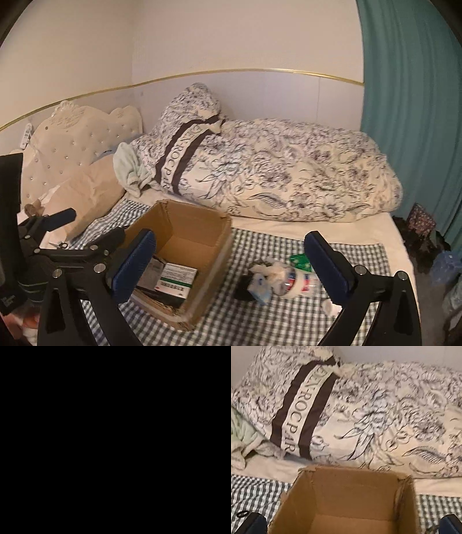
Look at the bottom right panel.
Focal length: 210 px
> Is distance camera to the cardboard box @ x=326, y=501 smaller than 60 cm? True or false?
true
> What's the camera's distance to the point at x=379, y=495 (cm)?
approximately 43.2 cm
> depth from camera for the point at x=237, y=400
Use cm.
approximately 65.1 cm
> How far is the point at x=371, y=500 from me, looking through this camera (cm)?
approximately 44.4 cm
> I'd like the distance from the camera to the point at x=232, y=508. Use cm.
approximately 49.1 cm
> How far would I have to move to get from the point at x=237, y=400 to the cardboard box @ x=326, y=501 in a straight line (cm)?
approximately 47.1 cm
